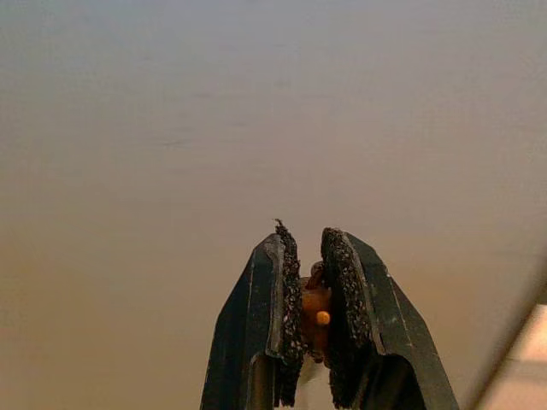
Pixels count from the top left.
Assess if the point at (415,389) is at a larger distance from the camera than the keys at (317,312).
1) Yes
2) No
2
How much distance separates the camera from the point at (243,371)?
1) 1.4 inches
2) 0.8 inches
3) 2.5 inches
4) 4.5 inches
3
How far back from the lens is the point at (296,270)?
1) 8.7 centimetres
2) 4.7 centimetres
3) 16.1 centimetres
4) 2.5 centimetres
1
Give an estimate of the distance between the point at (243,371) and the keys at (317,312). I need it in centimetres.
2.8 centimetres.
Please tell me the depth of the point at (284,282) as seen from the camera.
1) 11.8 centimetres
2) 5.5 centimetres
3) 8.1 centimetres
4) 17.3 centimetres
3
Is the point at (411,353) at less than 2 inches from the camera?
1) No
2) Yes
1
